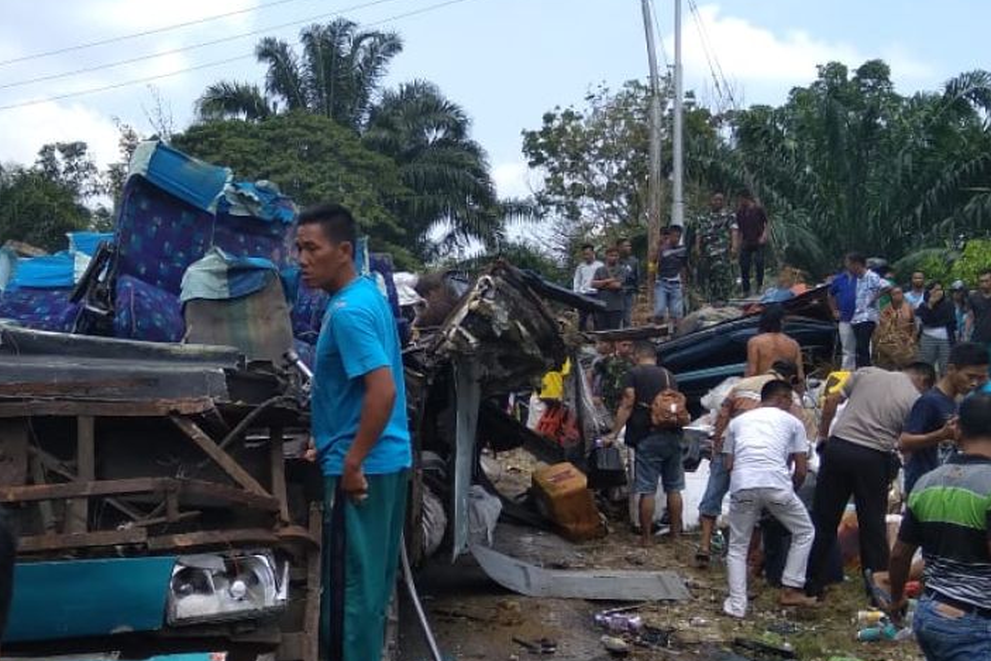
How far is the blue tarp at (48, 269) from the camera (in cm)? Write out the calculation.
Opposite edges: (11, 278), (77, 277)
True span ≈ 33.7 cm
Apparent span = √((77 − 11)² + (278 − 277)²) = 66 px
Focal length ≈ 1140 px
Distance = focal length × true span ÷ apparent span = 1140 × 33.7 ÷ 66 = 582.1 cm
